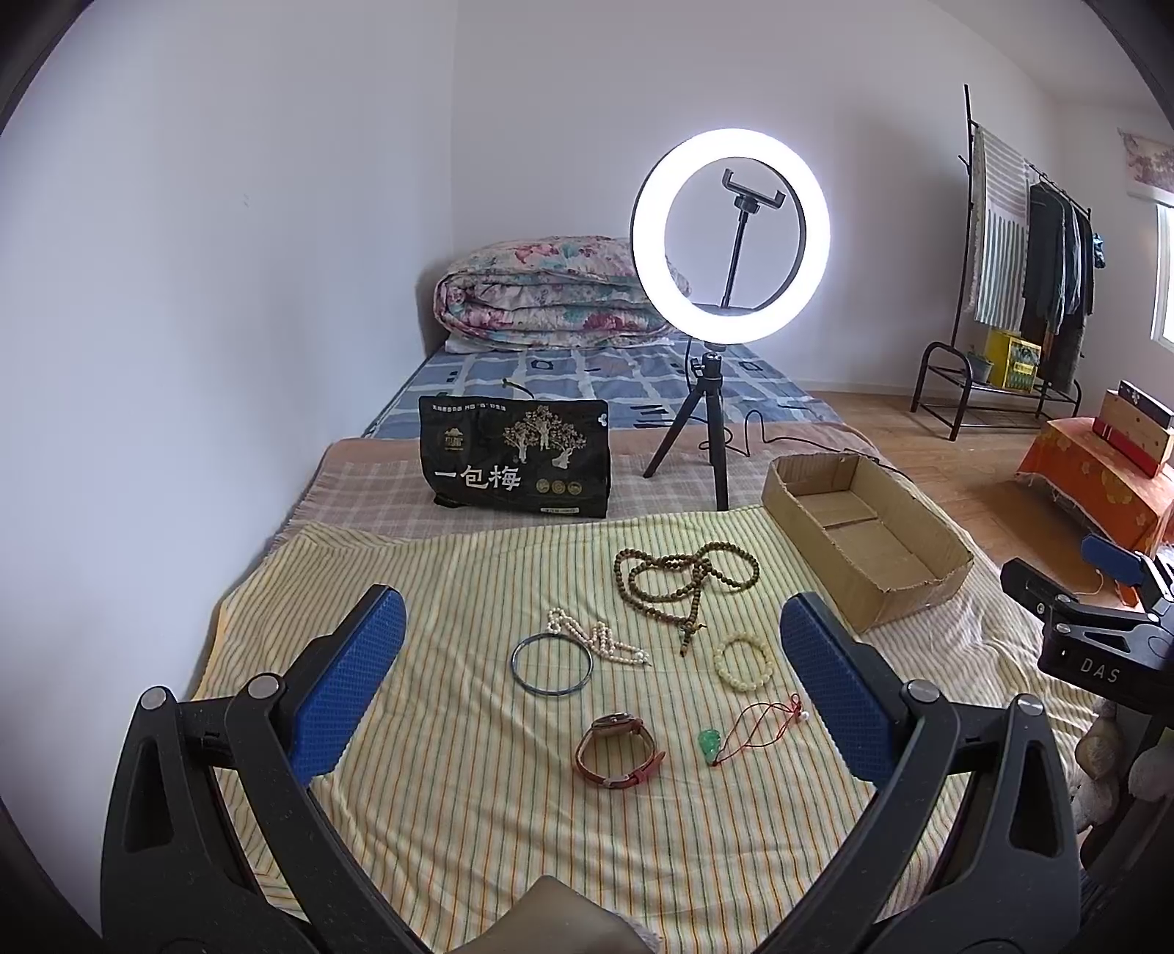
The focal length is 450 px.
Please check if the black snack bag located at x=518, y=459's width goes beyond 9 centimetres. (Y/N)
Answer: Y
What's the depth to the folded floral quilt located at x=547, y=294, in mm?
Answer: Looks like 1235 millimetres.
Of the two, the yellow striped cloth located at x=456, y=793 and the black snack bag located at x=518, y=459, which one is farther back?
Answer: The black snack bag is the farther one.
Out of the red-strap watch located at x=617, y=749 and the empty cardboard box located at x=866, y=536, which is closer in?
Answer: That would be the red-strap watch.
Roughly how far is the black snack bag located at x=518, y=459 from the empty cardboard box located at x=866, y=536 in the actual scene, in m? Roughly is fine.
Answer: approx 0.45 metres
